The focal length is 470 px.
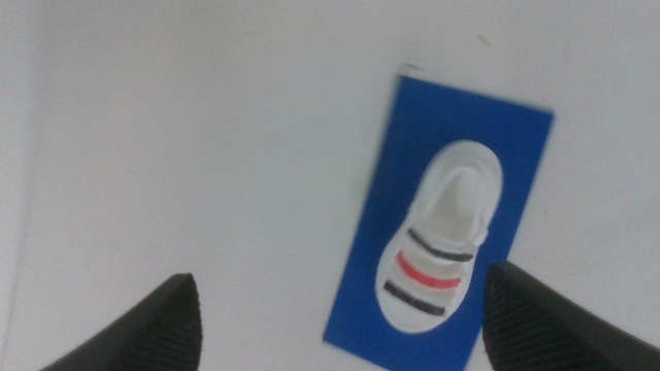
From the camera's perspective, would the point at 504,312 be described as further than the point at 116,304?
No

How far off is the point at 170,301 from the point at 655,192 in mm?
294

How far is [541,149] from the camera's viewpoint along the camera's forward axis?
0.974ft

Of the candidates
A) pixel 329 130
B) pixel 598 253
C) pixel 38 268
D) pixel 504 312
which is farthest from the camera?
pixel 38 268

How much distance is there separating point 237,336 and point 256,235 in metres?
0.078

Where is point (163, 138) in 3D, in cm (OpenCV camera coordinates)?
(-13.4, -3.8, 37.8)

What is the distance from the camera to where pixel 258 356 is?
1.156ft

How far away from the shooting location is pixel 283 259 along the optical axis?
347 mm

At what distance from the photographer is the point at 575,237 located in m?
0.295

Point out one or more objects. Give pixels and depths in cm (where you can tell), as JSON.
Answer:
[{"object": "mat", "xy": [366, 278], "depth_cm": 32.9}, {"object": "shoe", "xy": [442, 237]}]

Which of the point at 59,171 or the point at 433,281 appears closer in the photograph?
the point at 433,281

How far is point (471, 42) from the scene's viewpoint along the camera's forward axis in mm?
308

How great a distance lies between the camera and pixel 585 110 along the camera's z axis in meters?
0.290

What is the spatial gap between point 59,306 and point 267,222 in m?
0.214

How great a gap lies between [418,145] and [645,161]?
13.5 centimetres

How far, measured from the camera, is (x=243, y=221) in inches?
14.08

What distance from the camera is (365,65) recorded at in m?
0.330

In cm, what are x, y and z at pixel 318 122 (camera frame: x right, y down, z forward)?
(-0.8, -4.7, 34.1)
